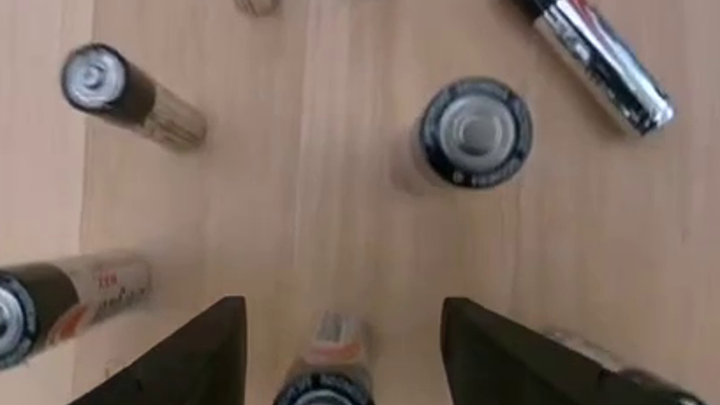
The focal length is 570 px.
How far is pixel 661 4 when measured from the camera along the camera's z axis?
0.125 m

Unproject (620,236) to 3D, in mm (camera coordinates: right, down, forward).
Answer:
(54, 7, 124)

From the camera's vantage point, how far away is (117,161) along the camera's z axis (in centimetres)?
12.2

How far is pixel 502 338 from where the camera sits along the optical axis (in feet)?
0.285

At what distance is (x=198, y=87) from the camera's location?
0.403 feet

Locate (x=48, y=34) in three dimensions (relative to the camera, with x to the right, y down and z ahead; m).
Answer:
(-0.070, -0.038, 0.122)

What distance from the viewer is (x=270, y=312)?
122 millimetres

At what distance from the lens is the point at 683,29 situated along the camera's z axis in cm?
12.5

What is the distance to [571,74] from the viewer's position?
124 mm

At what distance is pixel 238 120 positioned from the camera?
4.83 inches

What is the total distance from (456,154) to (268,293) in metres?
0.063

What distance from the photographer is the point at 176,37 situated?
12.3cm

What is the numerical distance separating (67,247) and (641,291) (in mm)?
124

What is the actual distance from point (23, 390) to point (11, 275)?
0.210 feet

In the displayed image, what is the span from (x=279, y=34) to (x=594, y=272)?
84 mm

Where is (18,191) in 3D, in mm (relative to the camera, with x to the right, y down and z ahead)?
(-77, -3, 121)
